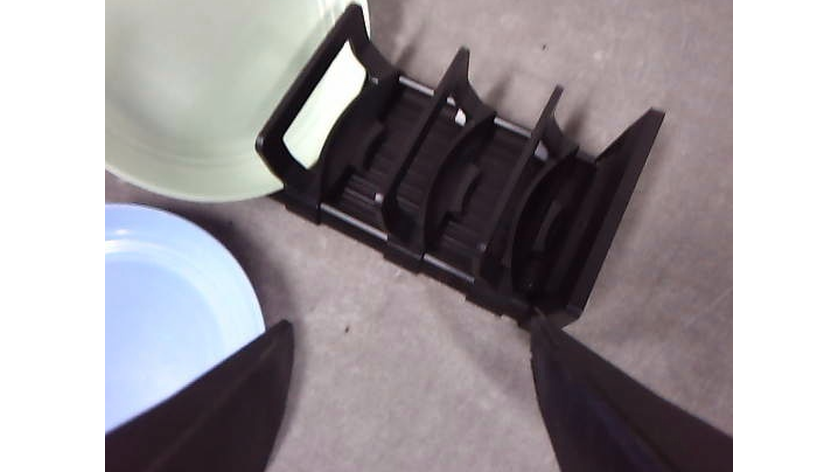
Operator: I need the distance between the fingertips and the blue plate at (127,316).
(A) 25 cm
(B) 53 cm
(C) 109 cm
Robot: (A)
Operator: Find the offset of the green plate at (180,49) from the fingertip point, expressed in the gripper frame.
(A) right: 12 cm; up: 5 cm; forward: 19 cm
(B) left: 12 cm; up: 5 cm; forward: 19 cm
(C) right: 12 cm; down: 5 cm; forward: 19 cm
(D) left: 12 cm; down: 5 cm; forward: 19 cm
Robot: (B)
